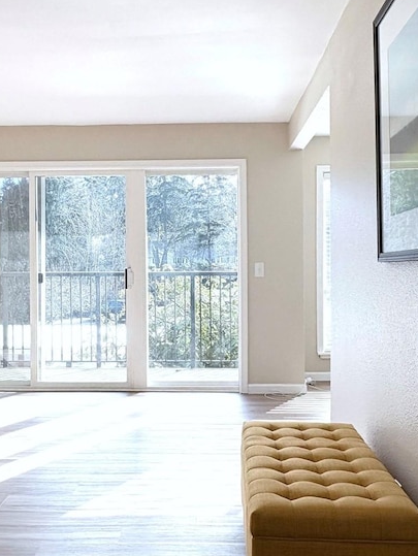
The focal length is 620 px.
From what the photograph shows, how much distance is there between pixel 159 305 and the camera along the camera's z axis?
5923mm

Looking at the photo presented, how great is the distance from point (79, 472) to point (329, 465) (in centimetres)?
174

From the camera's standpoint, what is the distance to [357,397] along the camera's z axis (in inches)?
123

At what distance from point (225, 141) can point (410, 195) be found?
3.83m

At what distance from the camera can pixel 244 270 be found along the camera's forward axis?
5804 millimetres

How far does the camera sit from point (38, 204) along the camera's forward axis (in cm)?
586

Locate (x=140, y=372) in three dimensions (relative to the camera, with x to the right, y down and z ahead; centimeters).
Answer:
(-64, 90, 585)

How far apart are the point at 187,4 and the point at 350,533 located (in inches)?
101

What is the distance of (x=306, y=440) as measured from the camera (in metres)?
2.66

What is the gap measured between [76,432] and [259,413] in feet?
4.80

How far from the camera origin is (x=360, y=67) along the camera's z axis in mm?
2968

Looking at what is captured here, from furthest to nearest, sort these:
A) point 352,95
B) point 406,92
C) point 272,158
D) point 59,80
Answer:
point 272,158
point 59,80
point 352,95
point 406,92

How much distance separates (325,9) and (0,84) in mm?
2451

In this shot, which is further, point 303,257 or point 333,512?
point 303,257

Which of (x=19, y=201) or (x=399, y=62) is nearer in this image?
(x=399, y=62)

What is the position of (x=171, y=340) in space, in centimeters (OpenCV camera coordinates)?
(-36, 60, 593)

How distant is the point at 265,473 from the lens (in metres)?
2.16

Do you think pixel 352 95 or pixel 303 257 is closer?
pixel 352 95

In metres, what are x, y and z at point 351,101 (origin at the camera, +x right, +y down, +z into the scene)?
(0.72, -0.89, 3.16)

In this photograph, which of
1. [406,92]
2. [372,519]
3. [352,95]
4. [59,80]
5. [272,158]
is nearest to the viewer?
[372,519]

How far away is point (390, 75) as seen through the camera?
2.36m

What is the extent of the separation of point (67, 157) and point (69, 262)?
3.24 feet

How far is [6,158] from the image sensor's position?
5.80 metres
